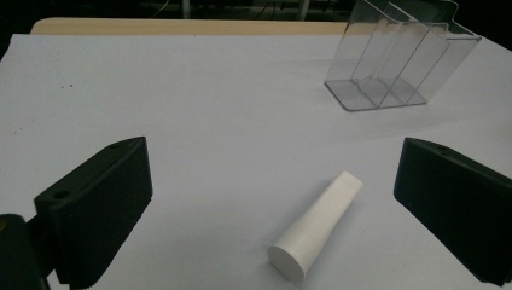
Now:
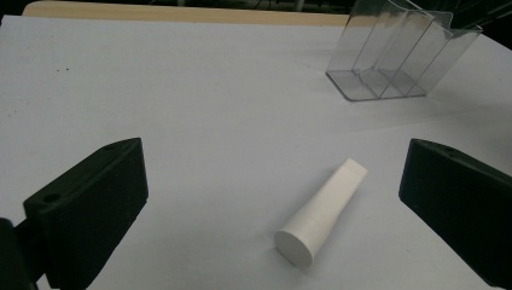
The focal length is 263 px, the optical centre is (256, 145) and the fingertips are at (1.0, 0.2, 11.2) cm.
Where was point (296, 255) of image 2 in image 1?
[289, 270]
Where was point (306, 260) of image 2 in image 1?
[298, 275]
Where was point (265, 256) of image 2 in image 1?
[259, 271]
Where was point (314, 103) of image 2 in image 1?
[312, 114]
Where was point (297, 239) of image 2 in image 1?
[289, 255]
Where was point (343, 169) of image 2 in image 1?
[338, 182]
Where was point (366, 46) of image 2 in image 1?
[364, 55]
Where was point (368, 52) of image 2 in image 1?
[367, 61]
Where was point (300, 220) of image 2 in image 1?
[293, 235]
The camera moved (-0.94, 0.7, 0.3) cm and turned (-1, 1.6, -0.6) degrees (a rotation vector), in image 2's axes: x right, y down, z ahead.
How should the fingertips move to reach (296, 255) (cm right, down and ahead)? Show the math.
In image 1: (289, 270)
Lens distortion: small
Corrected for the turn = (289, 270) rotated by (1, -1.6, 0.6) degrees = (280, 264)
Shift in x = 280 - 296 = -16 px
Pixels from centre = 280 - 256 = 24 px
Depth = (focal length * move right - pixels from centre * move ahead) / shift = (263 * (-0.94) - 24 * 0.3) / (-16) = (-247.22 - 7.2) / (-16) = -254.42 / (-16) = 15.9 cm
Right of the camera = (x - centre x) * depth / focal length = (296 - 256) * 15.9 / 263 = 2.4 cm
Down from the camera = (y - centre y) * depth / focal length = (255 - 145) * 15.9 / 263 = 6.7 cm
Offset = (right, down, depth) - fingertips = (2.4, 6.7, 15.9) - (1.0, 0.2, 11.2) = (1.4, 6.5, 4.7) cm
Is that point where the fingertips would close? no
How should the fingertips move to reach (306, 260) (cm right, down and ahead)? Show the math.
In image 1: (298, 275)
Lens distortion: small
Corrected for the turn = (298, 275) rotated by (1, -1.6, 0.6) degrees = (289, 269)
Shift in x = 289 - 306 = -17 px
Pixels from centre = 289 - 256 = 33 px
Depth = (focal length * move right - pixels from centre * move ahead) / shift = (263 * (-0.94) - 33 * 0.3) / (-17) = (-247.22 - 9.9) / (-17) = -257.12 / (-17) = 15.1 cm
Right of the camera = (x - centre x) * depth / focal length = (306 - 256) * 15.1 / 263 = 2.9 cm
Down from the camera = (y - centre y) * depth / focal length = (260 - 145) * 15.1 / 263 = 6.6 cm
Offset = (right, down, depth) - fingertips = (2.9, 6.6, 15.1) - (1.0, 0.2, 11.2) = (1.9, 6.4, 3.9) cm
Is that point where the fingertips would close? no
